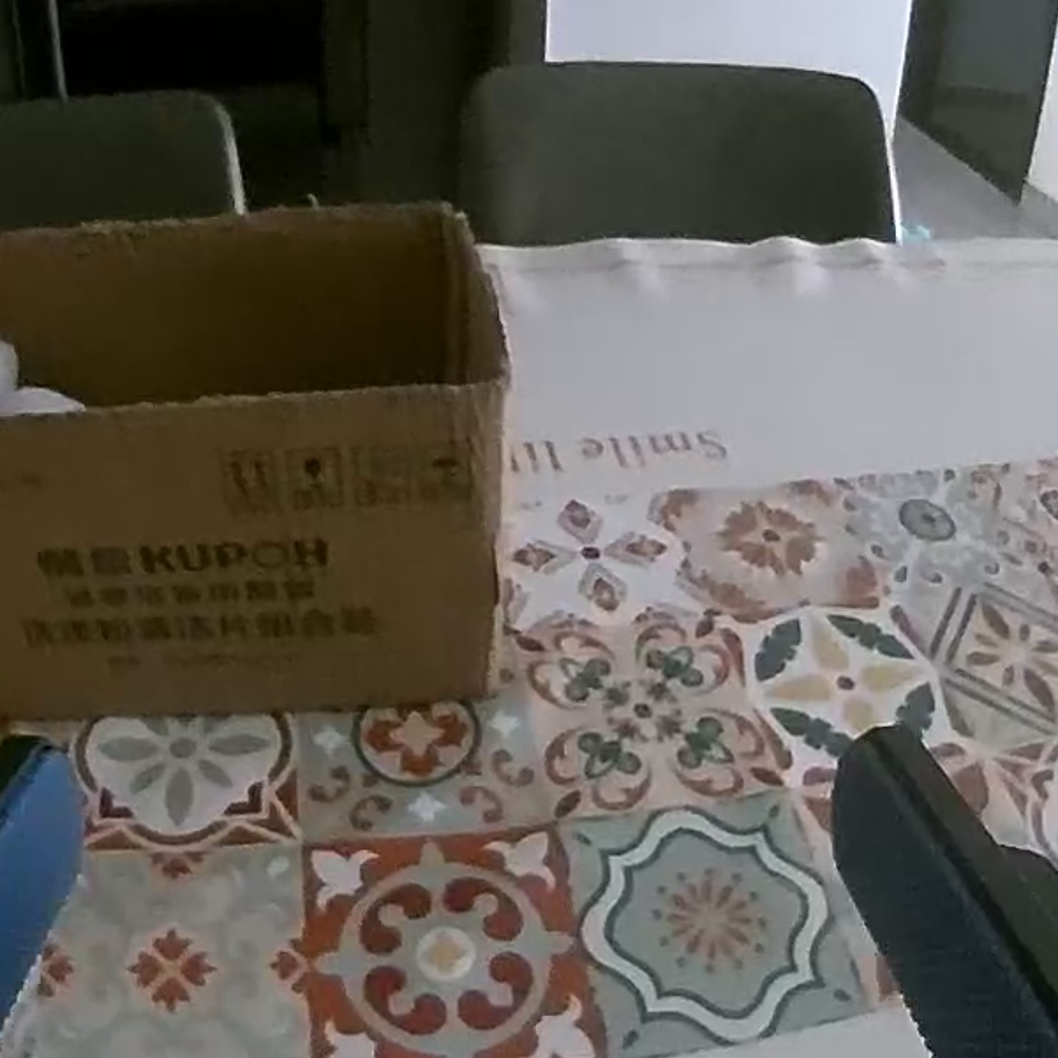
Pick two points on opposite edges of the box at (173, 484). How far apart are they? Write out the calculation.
Real size ≈ 20.9 cm
Edges: (161, 218), (185, 717)
Size in pixels = √((185 − 161)² + (717 − 218)²) = 500 px
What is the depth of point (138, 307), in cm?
46.4
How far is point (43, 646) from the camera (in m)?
0.387
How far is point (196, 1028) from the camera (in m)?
0.310
